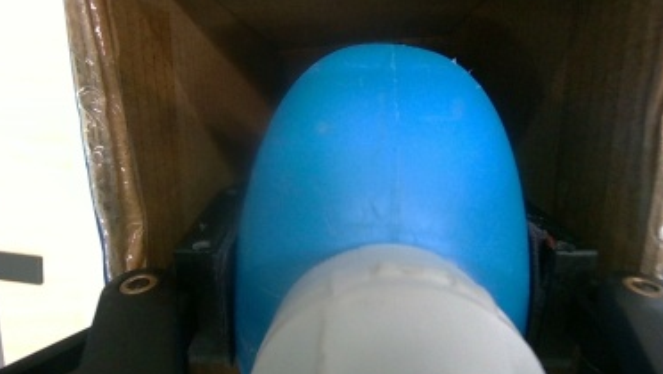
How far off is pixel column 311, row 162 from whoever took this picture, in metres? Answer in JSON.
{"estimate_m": 0.075}
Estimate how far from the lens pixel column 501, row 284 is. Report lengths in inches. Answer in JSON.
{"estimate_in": 2.9}
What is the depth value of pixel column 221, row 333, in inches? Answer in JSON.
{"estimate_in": 3.0}
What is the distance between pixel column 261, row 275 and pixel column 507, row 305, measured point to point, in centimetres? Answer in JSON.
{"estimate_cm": 4.8}
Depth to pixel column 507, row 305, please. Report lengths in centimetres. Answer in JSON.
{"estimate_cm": 7.5}
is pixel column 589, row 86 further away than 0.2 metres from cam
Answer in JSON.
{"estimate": false}
